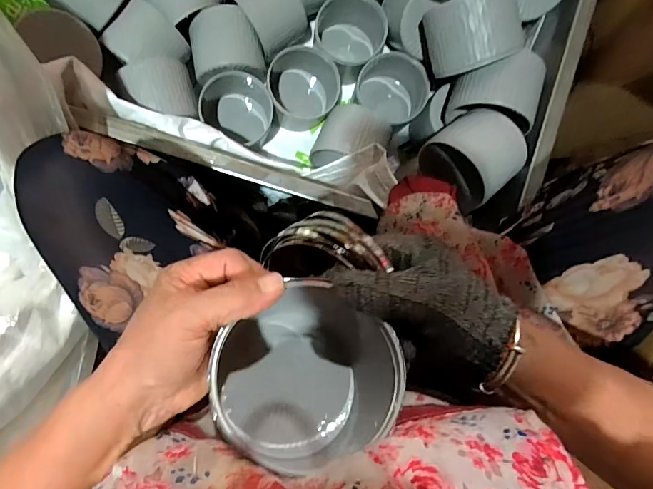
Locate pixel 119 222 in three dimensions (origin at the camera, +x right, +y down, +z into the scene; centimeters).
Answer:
(-16.7, -1.8, 31.5)

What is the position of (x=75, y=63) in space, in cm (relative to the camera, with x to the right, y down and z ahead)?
(-31.0, -22.3, 47.6)

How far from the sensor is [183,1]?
22.40 inches

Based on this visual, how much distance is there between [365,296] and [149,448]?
0.15 m

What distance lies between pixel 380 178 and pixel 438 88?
8.76 inches

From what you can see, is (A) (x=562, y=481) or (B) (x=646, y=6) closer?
(A) (x=562, y=481)

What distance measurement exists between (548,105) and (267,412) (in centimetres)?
51.3

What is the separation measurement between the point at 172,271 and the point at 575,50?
1.902 ft

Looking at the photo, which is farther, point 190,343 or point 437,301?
point 437,301

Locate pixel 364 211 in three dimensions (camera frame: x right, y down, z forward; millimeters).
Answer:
(46, -42, 518)

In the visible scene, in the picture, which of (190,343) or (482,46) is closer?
(190,343)

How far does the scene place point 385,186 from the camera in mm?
499

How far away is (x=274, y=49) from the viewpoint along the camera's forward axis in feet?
1.99

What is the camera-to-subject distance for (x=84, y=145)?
12.06 inches

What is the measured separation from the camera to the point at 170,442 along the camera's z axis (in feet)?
0.74

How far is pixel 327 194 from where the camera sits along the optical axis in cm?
51.0

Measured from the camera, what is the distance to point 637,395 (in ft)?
0.86

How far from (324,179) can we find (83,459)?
42.9 cm

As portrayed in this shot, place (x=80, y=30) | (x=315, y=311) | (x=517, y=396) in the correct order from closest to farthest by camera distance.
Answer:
(x=517, y=396)
(x=315, y=311)
(x=80, y=30)

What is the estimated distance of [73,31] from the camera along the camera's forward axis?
490mm

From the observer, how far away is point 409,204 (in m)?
0.45

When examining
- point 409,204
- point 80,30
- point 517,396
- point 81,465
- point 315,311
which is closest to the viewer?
point 81,465

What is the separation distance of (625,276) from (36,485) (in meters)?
0.43
